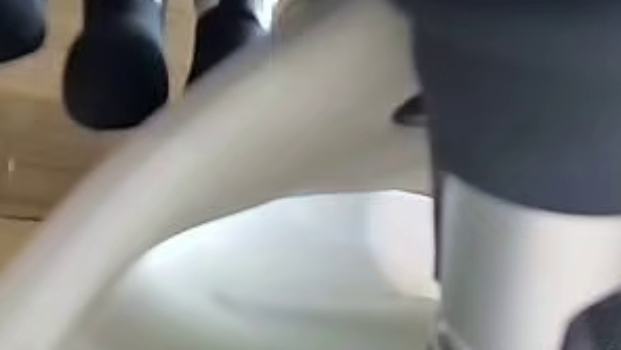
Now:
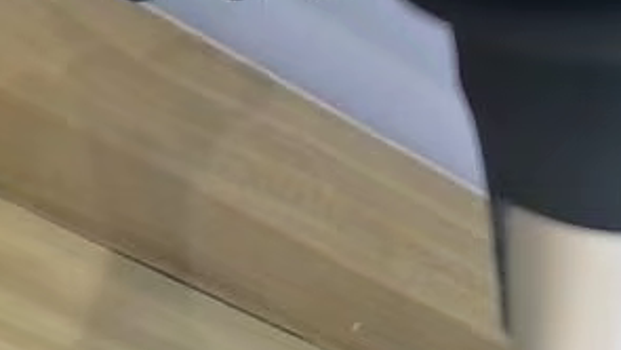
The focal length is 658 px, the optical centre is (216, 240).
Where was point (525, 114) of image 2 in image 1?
on the gripper
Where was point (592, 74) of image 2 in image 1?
on the gripper
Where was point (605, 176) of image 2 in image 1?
on the gripper
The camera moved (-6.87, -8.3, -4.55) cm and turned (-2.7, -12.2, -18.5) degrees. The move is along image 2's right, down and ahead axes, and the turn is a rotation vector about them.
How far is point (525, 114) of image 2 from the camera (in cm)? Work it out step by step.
Same point in image 1: it moves with the camera, so can't triangulate
Estimated depth ~ 6.1 cm
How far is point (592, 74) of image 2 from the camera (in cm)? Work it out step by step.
Same point in image 1: it moves with the camera, so can't triangulate
Estimated depth ~ 5.5 cm
